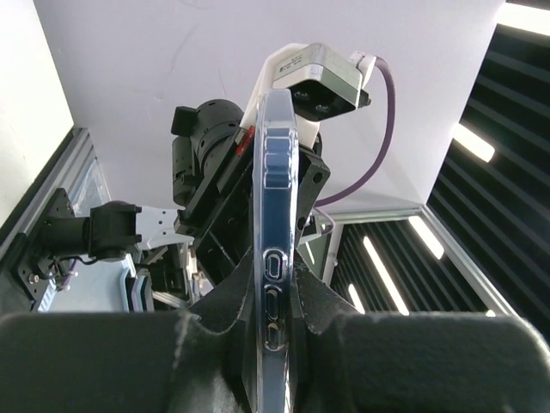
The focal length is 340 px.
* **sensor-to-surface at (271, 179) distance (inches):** 3.5
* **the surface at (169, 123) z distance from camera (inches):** 30.4
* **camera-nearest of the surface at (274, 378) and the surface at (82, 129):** surface at (274, 378)
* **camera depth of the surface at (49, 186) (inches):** 22.0
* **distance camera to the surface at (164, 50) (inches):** 26.6
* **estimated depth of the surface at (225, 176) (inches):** 8.9
